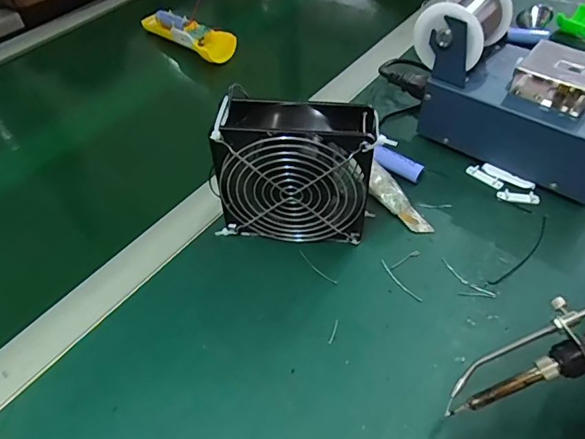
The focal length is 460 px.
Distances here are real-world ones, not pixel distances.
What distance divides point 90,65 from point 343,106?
48.05 inches

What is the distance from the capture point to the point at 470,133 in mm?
455

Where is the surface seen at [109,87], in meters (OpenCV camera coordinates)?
(-0.548, -0.398, 1.392)

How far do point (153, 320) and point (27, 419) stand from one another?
10.3cm

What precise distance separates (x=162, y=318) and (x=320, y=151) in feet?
0.590

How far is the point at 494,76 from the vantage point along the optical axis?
452 millimetres

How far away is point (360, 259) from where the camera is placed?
1.313 ft

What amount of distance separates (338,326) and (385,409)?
69 millimetres

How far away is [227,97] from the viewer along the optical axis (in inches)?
13.74

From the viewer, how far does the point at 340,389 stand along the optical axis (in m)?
0.330

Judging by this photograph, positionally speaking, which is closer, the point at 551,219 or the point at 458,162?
the point at 551,219

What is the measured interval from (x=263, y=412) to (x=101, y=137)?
1.392 meters

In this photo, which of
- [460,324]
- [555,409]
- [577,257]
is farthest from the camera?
[577,257]

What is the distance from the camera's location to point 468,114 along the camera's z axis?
44.4 cm

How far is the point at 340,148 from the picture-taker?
334mm

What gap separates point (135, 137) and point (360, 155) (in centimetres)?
133.2

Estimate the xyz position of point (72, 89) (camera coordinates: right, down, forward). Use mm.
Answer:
(-658, -388, 1389)

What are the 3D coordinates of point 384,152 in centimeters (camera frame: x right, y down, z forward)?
(9.1, -6.7, 46.2)

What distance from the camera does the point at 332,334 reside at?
0.356 m

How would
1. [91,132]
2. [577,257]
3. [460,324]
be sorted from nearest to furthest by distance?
[460,324] < [577,257] < [91,132]

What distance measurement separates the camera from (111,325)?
365 millimetres

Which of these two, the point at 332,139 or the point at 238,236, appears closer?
the point at 332,139

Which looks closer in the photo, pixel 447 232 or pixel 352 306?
pixel 352 306
